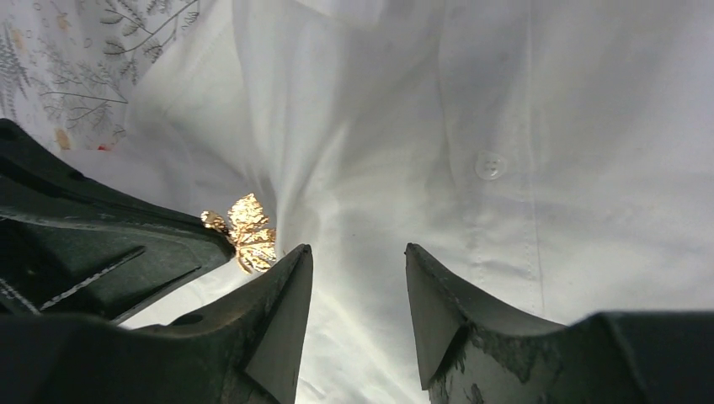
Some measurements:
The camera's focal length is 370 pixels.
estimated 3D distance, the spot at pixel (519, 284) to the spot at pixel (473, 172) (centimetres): 5.1
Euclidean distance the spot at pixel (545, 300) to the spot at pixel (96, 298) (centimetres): 19.9
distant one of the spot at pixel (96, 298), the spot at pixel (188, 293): spot at pixel (188, 293)
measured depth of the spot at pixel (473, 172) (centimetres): 14.1
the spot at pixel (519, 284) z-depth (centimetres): 14.9
